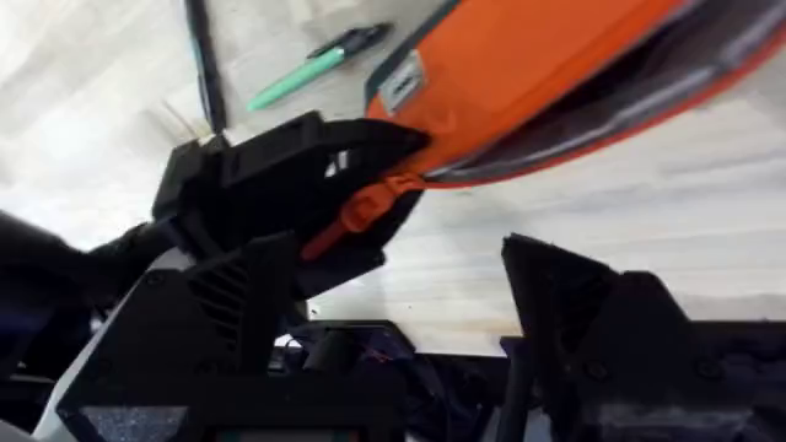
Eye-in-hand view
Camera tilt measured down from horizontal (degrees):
39
